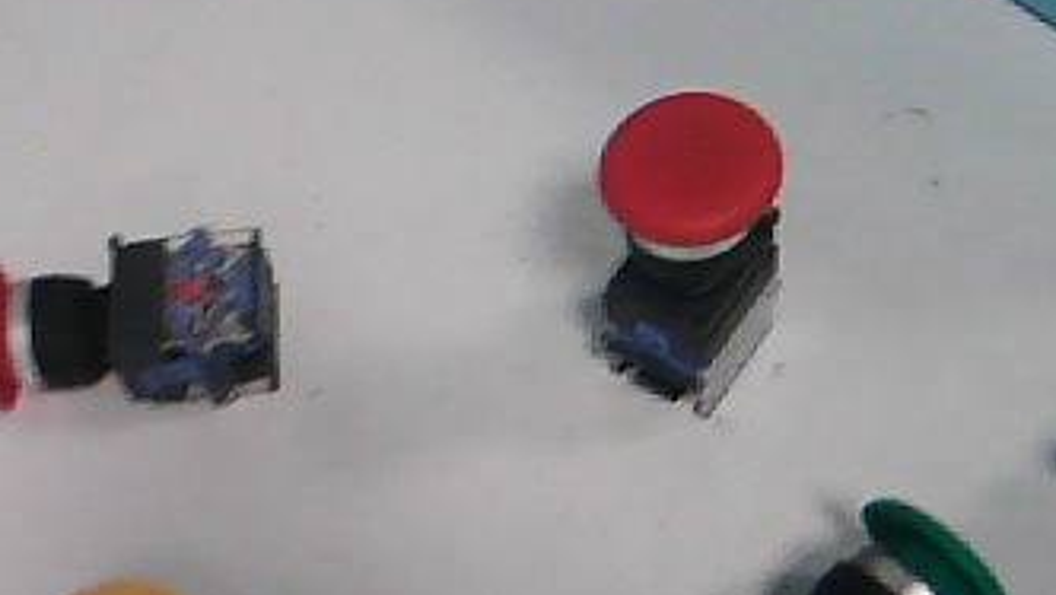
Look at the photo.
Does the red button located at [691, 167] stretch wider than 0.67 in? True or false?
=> True
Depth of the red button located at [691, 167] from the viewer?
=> 32.3 cm
